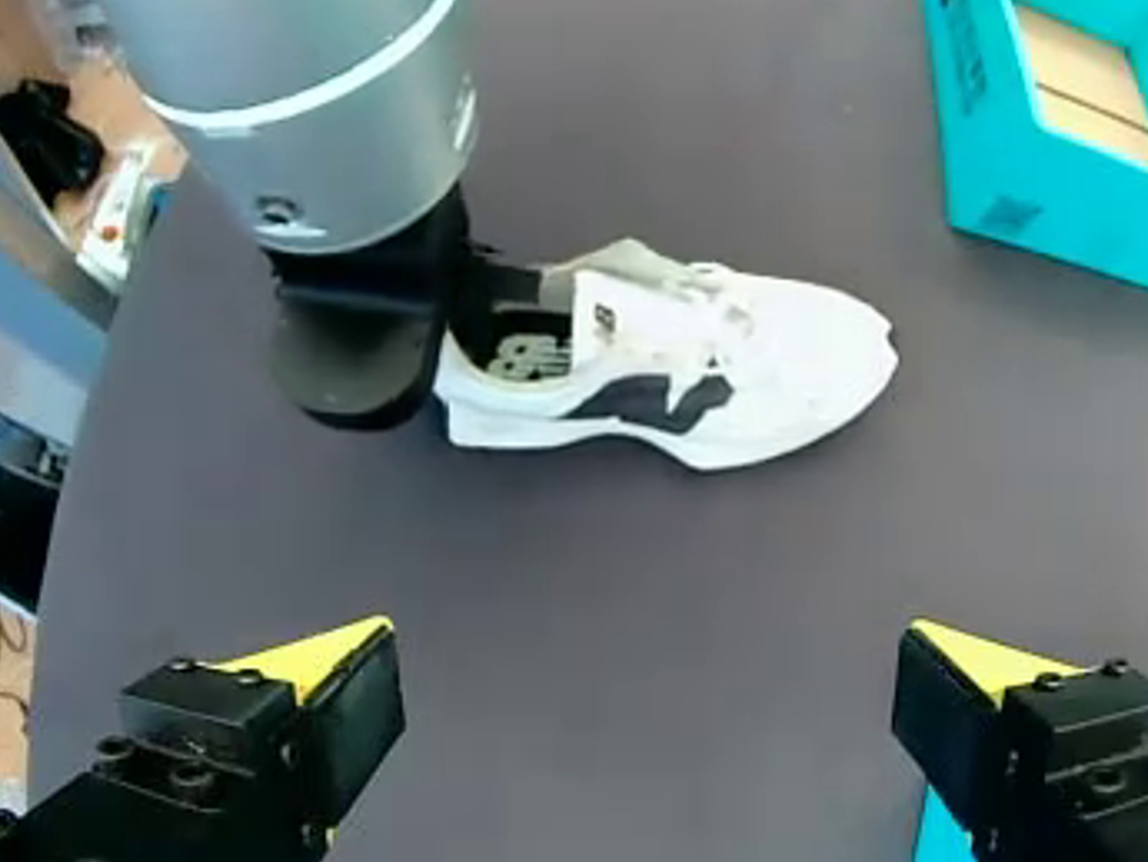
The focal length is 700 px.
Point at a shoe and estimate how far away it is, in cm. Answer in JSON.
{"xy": [720, 367], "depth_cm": 37.9}
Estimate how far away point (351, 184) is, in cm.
18.1
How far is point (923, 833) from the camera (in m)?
0.365
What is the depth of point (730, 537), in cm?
43.0
